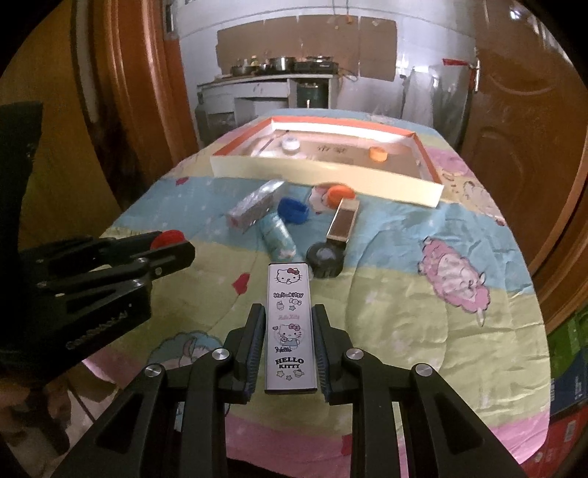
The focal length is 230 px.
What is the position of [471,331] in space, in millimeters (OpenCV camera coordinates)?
(138, 61, 124)

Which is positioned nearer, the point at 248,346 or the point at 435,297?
the point at 248,346

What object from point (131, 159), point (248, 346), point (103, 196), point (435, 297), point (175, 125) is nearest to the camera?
point (248, 346)

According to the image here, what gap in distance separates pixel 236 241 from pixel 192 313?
79 millimetres

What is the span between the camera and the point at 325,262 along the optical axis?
16.6 centimetres

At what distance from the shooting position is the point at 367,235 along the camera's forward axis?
0.656 feet

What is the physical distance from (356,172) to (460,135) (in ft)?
4.035

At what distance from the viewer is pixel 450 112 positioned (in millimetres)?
1072

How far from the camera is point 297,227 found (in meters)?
0.213

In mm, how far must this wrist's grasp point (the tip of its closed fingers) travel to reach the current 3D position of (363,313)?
53

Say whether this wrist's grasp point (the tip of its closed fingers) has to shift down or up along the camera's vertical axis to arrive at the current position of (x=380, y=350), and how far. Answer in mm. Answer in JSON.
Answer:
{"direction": "down", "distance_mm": 26}

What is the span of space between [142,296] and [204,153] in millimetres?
365

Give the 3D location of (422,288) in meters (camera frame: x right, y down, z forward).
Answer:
(0.104, 0.029, 0.155)

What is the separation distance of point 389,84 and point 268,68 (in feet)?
3.541

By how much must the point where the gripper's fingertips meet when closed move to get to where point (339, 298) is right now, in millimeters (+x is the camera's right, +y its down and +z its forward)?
(34, -3, 28)

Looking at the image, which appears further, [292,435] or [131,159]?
[131,159]

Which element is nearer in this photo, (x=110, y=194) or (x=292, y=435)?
(x=292, y=435)

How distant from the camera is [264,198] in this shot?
0.223 metres

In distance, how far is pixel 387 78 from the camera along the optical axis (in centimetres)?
146.3

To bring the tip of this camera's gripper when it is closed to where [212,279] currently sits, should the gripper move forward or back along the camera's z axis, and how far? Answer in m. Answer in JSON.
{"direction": "forward", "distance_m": 0.046}

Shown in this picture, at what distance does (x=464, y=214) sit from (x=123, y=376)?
1.256 feet

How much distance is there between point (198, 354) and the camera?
132mm

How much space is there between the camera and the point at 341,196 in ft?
0.753

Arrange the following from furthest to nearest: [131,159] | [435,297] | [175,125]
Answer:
1. [175,125]
2. [131,159]
3. [435,297]

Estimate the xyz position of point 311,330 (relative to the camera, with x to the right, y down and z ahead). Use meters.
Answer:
(0.011, 0.039, 0.108)

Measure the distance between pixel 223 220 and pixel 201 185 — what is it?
0.309 ft

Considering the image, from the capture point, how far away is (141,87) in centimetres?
22.4
